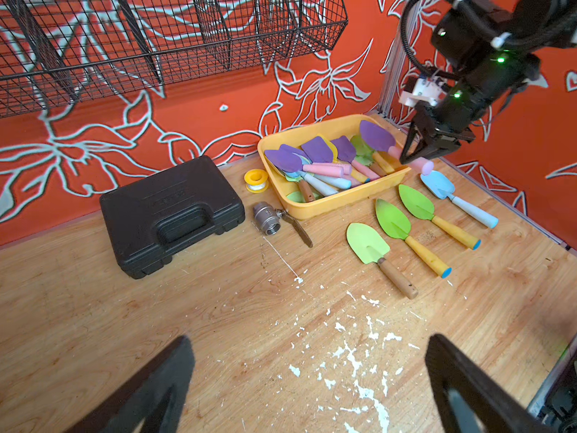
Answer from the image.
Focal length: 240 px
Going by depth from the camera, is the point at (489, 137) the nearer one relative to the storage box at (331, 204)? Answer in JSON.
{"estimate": false}

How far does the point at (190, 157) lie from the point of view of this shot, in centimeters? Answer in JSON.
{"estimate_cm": 64}

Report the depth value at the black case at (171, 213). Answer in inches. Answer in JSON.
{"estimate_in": 19}

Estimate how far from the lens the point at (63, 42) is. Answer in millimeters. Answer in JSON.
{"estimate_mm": 396}

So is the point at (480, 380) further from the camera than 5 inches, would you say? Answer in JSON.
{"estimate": false}

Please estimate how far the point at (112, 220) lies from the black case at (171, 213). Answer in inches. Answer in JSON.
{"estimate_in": 4}

